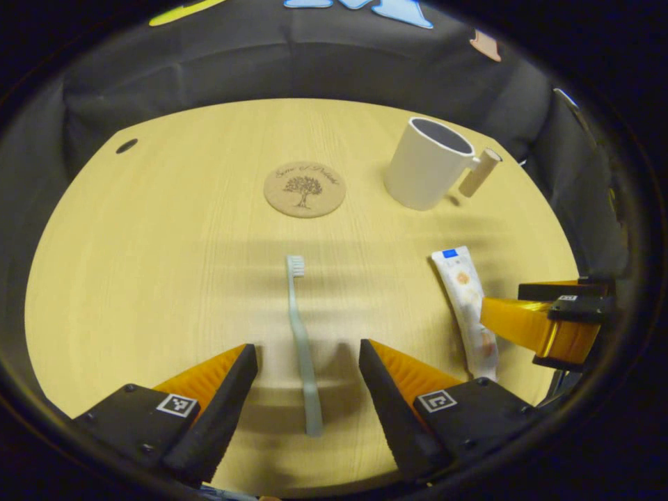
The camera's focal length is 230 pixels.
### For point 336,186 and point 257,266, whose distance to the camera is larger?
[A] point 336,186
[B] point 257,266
A

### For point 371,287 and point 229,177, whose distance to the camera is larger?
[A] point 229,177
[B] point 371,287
A

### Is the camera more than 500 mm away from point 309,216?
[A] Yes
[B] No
B

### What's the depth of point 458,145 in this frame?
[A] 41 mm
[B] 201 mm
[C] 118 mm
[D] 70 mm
B

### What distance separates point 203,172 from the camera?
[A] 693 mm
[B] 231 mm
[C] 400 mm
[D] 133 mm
B

